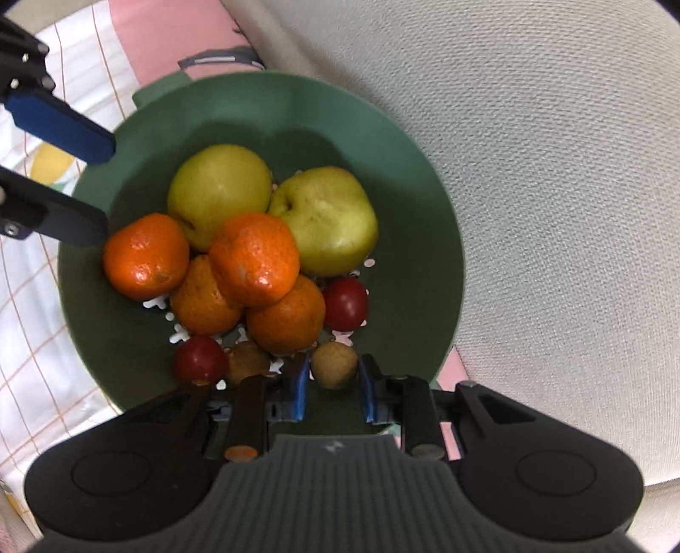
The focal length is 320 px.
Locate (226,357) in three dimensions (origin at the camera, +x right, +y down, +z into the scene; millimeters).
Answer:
(-60, 38, 164)

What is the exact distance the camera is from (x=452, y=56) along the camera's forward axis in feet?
0.460

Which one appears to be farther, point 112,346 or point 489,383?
point 489,383

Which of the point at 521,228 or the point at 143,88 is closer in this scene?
the point at 143,88

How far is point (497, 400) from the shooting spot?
75mm

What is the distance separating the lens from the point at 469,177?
173 millimetres

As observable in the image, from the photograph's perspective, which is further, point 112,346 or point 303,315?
point 303,315

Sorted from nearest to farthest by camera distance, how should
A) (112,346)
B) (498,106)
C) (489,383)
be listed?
1. (112,346)
2. (498,106)
3. (489,383)

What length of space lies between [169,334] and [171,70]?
0.217 meters

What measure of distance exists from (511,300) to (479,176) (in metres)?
0.084

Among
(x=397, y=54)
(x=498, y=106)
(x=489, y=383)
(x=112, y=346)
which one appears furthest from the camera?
(x=489, y=383)

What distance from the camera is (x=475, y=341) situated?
231 millimetres

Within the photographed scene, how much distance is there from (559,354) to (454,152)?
15.1cm

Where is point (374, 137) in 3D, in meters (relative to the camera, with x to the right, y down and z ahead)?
(0.022, -0.087, 0.172)

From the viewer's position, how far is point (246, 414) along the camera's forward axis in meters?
0.073

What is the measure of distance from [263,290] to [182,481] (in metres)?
0.095

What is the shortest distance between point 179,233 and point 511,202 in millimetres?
181

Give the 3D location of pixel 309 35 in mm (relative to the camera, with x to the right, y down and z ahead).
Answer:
(-22, -198, 194)

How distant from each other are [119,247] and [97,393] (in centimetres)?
11.2

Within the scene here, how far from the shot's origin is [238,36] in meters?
0.238

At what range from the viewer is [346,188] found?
0.546 ft

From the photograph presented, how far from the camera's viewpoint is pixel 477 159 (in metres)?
0.164

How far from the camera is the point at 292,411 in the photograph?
0.098 metres
